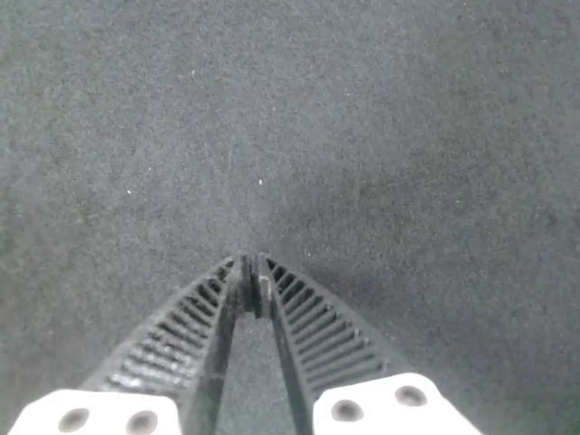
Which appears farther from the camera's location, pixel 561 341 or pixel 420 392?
pixel 561 341

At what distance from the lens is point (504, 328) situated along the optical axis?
0.471ft

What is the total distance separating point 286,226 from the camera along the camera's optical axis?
5.85 inches

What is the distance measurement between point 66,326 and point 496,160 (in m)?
0.166

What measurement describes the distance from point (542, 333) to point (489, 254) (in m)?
0.032

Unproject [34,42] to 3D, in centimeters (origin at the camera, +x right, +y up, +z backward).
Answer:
(-9.6, 6.5, -15.9)

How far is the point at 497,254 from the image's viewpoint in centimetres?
14.5

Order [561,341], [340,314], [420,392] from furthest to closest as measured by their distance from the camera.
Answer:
[561,341] > [340,314] > [420,392]

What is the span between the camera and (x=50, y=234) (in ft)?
0.502

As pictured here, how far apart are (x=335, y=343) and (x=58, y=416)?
2.17 inches

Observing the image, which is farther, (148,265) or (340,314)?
(148,265)

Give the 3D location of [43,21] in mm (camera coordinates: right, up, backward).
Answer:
(-94, 74, -159)

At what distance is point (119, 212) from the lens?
0.500 feet

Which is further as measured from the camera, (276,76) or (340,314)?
(276,76)

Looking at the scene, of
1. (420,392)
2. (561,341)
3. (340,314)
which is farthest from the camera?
(561,341)

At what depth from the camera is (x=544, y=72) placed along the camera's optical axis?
0.149 metres

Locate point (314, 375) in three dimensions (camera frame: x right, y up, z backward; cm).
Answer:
(0.6, -3.4, -8.5)

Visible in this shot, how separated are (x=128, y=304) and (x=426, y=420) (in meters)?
0.113

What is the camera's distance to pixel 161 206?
0.498 feet

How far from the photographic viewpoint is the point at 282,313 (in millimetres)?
104

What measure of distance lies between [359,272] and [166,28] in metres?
0.116

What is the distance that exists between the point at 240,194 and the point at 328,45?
6.4cm

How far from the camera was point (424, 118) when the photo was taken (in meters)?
0.150
